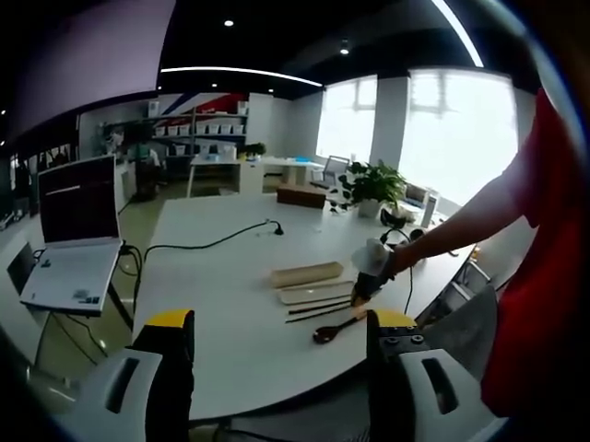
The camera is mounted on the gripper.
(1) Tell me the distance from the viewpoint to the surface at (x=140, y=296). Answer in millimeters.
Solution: The surface at (x=140, y=296) sits about 385 millimeters away.
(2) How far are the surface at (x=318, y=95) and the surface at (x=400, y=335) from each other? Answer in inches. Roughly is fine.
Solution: About 221 inches apart.
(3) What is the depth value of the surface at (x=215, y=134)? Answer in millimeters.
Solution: Maybe 4978 millimeters.
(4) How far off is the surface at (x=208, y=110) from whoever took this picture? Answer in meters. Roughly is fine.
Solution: It's about 4.79 meters away.
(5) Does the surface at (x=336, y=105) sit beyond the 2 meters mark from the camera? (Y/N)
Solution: Y
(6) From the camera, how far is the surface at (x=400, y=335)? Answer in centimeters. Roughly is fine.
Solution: Estimated at 7 centimeters.
